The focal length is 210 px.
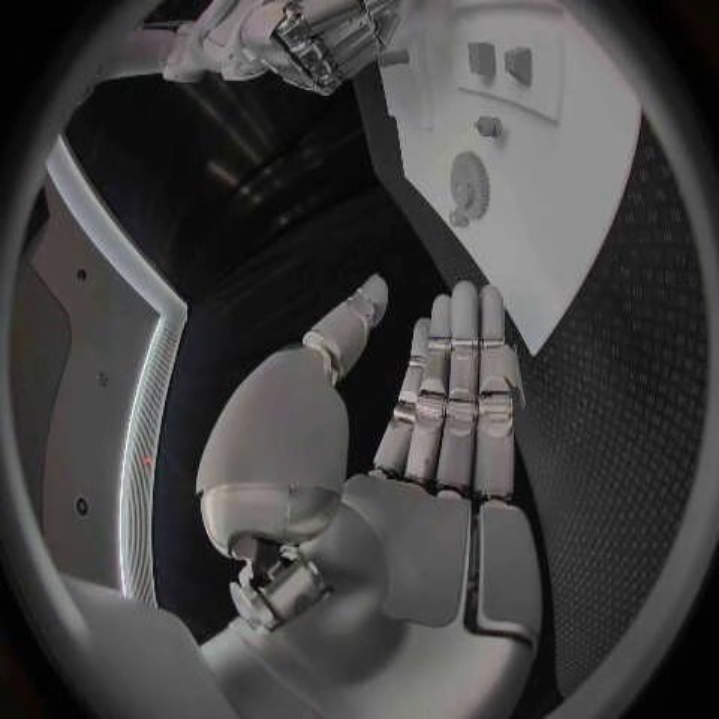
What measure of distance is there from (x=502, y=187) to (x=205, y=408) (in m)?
1.41

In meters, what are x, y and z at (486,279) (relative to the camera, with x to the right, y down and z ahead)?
(0.154, -0.080, 0.222)

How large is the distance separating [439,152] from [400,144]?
0.15m

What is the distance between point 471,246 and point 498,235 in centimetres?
6.1

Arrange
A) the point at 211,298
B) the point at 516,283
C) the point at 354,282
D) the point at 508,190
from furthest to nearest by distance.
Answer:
1. the point at 211,298
2. the point at 354,282
3. the point at 516,283
4. the point at 508,190

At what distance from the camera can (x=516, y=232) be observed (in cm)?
14.1

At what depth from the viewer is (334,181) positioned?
44.23 inches

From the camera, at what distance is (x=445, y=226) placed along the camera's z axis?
0.28 meters

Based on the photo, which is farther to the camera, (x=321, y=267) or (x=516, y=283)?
(x=321, y=267)

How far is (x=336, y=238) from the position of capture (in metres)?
1.15

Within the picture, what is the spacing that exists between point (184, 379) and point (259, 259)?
2.919 ft

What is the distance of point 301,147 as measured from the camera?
0.90 meters

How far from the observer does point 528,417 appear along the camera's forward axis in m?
0.21

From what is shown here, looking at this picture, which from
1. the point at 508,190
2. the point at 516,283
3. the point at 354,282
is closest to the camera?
the point at 508,190

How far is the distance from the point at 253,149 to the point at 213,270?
846 mm

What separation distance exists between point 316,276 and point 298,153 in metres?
0.62

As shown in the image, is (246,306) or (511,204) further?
(246,306)

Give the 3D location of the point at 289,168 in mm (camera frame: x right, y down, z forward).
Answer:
(-436, -914, 979)

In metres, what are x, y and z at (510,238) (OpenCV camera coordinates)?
(0.140, -0.092, 0.153)

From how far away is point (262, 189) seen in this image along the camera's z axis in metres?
1.03

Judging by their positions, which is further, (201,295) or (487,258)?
(201,295)

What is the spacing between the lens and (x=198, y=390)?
1.06 m

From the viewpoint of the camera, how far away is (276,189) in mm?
1056
